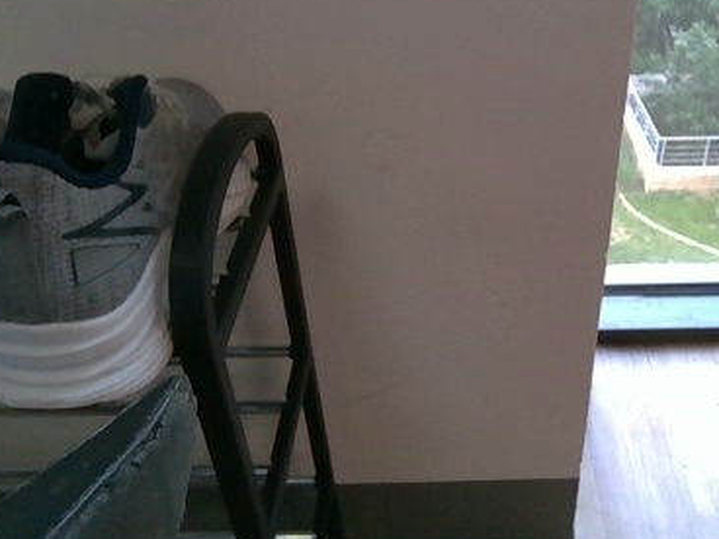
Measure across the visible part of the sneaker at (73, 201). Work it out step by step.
Physical size ≈ 13.9 cm
Edges: (30, 407), (97, 88)
Size in pixels = √((97 − 30)² + (407 − 88)²) = 326 px
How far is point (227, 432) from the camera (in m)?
0.322
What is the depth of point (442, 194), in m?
0.549
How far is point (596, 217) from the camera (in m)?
0.571
